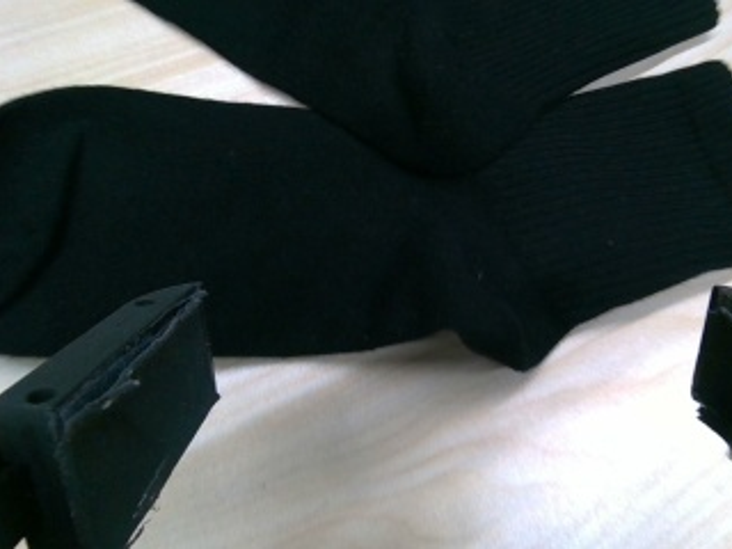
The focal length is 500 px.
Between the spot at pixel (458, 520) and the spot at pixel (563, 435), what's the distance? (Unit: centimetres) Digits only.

3.8

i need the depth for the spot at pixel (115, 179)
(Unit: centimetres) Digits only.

15.3

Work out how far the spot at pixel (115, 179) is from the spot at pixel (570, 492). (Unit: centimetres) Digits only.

15.9

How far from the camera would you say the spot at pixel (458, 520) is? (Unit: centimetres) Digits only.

13.0

